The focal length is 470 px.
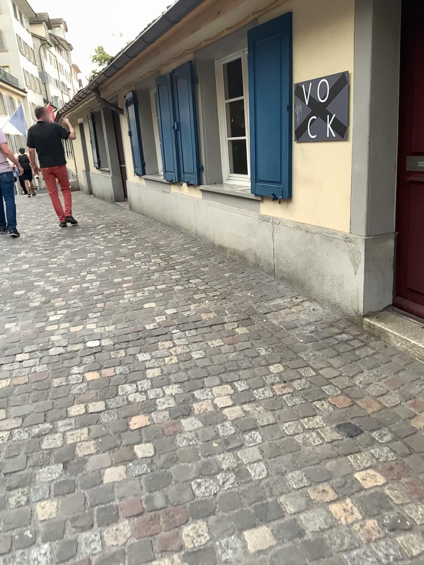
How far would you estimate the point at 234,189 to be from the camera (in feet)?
14.5

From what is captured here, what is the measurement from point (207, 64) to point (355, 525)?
426 centimetres

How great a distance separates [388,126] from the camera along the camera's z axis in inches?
107

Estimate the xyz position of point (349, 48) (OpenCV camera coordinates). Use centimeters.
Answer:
(77, -132, 268)

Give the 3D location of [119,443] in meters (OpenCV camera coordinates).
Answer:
(-0.42, 0.73, 2.12)

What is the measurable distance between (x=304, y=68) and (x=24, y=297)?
285 cm

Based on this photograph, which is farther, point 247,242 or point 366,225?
point 247,242

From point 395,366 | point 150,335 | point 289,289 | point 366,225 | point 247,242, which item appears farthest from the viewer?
point 247,242

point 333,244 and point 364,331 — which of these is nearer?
point 364,331

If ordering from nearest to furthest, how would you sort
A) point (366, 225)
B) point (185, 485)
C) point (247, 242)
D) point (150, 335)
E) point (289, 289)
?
point (185, 485) < point (366, 225) < point (150, 335) < point (289, 289) < point (247, 242)

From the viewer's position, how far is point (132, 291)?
3.96 metres

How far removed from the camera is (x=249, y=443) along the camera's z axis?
2.07m

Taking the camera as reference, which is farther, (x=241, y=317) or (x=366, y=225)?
(x=241, y=317)

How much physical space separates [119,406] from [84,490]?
557 millimetres

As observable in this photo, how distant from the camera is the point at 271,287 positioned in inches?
150

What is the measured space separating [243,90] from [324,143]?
124 centimetres

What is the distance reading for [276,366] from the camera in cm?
266

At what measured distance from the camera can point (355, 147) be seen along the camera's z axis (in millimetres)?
2750

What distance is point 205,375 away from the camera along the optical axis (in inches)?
103

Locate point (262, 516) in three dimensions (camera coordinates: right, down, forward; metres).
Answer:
(0.18, 0.85, 1.70)

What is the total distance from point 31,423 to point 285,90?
8.87 feet

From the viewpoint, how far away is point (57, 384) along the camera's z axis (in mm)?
2600

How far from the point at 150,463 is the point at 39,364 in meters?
1.18
